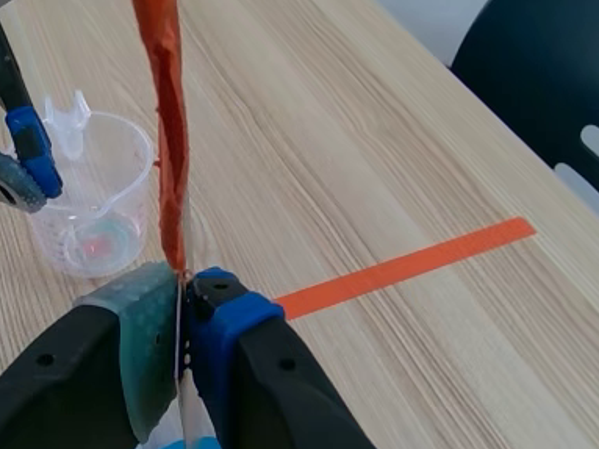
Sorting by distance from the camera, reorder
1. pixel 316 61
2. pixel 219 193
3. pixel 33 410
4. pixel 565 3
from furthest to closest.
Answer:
pixel 565 3 > pixel 316 61 > pixel 219 193 > pixel 33 410

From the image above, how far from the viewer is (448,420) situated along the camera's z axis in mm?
390

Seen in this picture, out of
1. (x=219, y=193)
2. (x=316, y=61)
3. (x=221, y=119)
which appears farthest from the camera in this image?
(x=316, y=61)

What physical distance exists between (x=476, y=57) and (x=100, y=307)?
74.1 centimetres

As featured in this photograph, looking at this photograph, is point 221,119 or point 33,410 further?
point 221,119

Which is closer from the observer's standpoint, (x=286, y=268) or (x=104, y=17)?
(x=286, y=268)

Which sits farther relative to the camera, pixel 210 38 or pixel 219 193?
pixel 210 38

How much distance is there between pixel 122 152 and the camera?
1.388 ft

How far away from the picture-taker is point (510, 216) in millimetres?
516

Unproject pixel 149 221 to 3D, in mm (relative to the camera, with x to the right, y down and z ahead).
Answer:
(-109, -2, 440)

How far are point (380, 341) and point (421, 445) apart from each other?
0.246 ft

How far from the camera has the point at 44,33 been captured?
612 mm

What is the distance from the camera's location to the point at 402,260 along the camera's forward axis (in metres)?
0.47

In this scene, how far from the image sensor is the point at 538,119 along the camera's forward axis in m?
0.73

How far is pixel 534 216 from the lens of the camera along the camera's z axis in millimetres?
519

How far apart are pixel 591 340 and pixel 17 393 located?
17.61 inches

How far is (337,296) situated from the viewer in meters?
0.44

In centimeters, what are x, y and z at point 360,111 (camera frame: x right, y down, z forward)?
(5.5, -10.3, 58.3)

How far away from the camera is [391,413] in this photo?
38.8cm

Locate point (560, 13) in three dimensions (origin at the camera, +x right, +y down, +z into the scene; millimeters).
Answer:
(272, -220, 685)

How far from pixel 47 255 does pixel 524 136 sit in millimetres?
572

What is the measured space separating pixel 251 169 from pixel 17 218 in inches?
7.48

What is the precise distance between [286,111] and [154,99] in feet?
0.40
